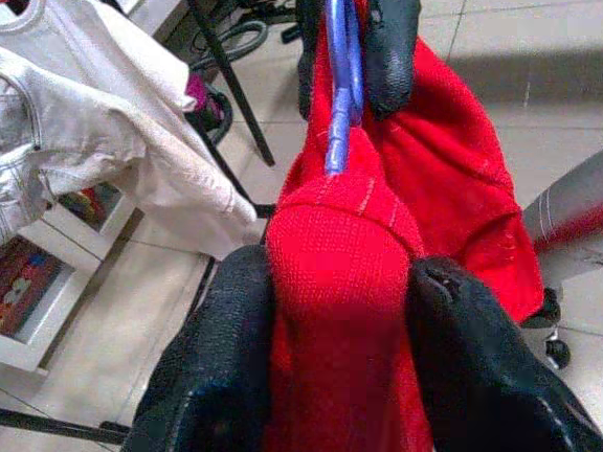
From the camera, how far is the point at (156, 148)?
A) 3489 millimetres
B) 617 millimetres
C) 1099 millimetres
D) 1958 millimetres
B)
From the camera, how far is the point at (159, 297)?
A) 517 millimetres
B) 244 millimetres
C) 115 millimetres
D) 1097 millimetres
D)
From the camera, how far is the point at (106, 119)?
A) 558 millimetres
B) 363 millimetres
A)
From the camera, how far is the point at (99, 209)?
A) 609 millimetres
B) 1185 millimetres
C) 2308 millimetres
B)
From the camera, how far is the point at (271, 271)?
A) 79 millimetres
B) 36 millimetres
A)
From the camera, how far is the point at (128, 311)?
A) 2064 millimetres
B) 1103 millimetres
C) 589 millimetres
B)
